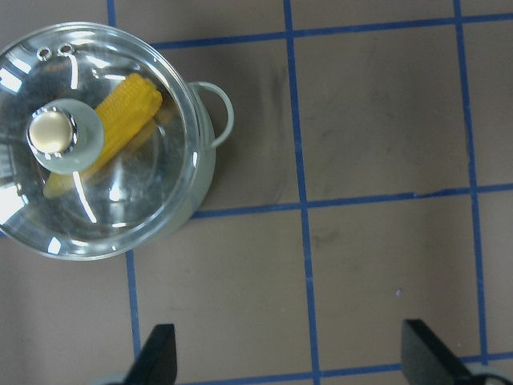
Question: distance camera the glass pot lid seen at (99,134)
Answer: approx. 33.9 cm

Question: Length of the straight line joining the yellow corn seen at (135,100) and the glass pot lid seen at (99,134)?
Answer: approx. 8.5 cm

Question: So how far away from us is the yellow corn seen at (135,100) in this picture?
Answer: approx. 40.9 cm

